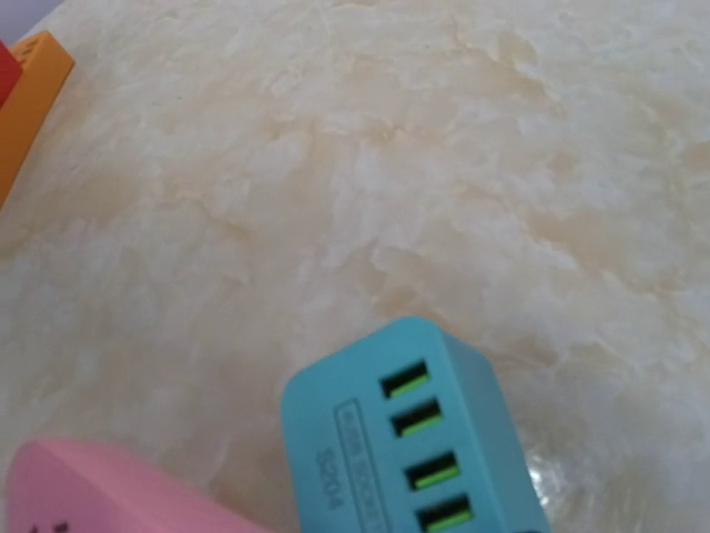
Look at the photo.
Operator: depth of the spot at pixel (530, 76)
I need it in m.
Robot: The camera is 0.227 m from the spot at pixel (530, 76).
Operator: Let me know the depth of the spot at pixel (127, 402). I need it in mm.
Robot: 205 mm from the camera.
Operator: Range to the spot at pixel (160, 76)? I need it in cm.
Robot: The depth is 32.6 cm.
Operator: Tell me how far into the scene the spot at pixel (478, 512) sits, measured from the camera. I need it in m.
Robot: Approximately 0.105 m.
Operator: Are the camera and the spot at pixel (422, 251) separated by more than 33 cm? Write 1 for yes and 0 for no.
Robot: 0
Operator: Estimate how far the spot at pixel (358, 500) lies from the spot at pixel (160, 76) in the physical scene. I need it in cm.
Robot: About 29.0 cm apart.
